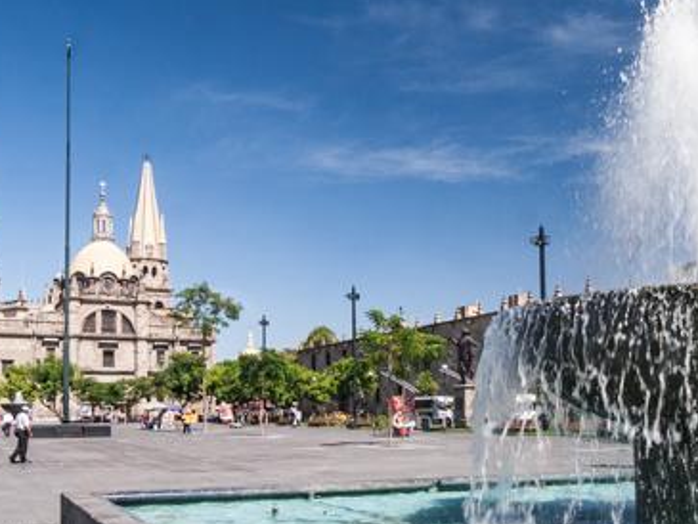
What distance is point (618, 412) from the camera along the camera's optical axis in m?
7.29

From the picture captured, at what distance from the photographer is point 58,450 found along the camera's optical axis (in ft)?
87.9

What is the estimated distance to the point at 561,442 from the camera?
98.1 feet

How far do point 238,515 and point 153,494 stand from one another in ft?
3.51

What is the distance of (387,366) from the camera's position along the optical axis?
54.0 metres

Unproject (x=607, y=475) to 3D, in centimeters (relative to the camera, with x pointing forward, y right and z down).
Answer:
(1470, 457, 382)

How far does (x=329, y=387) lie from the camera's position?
58474 mm

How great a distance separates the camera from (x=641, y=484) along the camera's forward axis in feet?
24.6

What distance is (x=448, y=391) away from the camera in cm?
5670

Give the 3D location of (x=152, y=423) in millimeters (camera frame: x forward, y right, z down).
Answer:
(53268, -12896, 10633)

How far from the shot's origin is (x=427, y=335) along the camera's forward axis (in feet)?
180

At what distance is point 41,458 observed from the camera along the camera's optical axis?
75.2 feet

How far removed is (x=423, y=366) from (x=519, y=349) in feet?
157

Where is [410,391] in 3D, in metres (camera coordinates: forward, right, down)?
(53.58, 3.91, 8.46)
